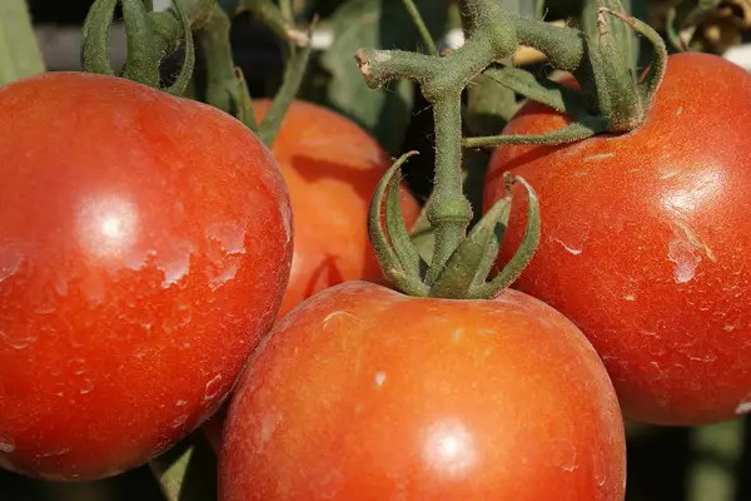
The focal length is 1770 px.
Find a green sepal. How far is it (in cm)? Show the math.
Pixel: (383, 239)
Edge pixels: (381, 178), (399, 289)
Size in the image = √((399 - 381)² + (289 - 178)²) = 112 px
True size ≈ 2.0 cm
Distance from the camera = focal length × true size / size in the image = 1770 × 2.0 / 112 = 31.6 cm
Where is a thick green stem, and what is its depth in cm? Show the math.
Pixel: (447, 183)
Edge pixels: (429, 283), (452, 93)
Size in the image = √((452 - 429)² + (283 - 93)²) = 191 px
True size ≈ 3.4 cm
Distance from the camera = focal length × true size / size in the image = 1770 × 3.4 / 191 = 31.5 cm
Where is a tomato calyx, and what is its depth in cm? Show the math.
Pixel: (463, 256)
Edge pixels: (371, 237), (532, 254)
Size in the image = √((532 - 371)² + (254 - 237)²) = 162 px
True size ≈ 2.9 cm
Distance from the camera = focal length × true size / size in the image = 1770 × 2.9 / 162 = 31.7 cm
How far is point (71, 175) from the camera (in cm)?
29.4
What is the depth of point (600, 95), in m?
0.330
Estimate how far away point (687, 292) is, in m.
0.320
